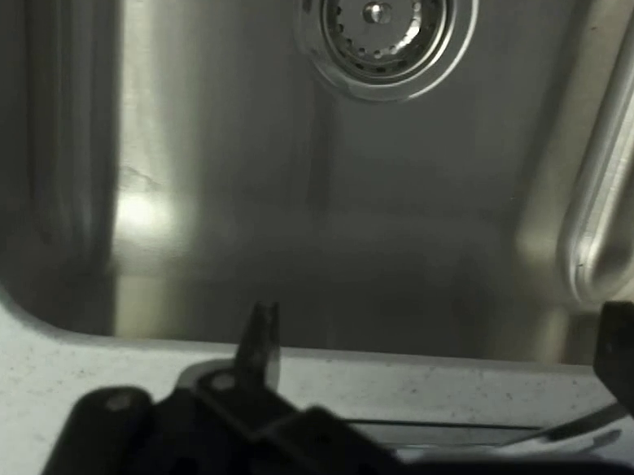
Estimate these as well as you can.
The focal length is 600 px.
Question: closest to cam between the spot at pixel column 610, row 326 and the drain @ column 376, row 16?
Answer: the spot at pixel column 610, row 326

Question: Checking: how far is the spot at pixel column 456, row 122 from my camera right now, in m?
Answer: 0.418 m

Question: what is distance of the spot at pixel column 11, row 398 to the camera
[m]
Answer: 0.280 m

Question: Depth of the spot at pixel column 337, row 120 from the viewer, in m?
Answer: 0.409 m

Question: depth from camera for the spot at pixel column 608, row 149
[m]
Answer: 0.413 m

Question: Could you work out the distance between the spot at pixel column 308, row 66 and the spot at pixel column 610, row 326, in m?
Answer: 0.289 m

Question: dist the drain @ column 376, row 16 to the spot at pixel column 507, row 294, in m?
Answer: 0.221 m

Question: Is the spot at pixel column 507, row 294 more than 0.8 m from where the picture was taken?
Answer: no

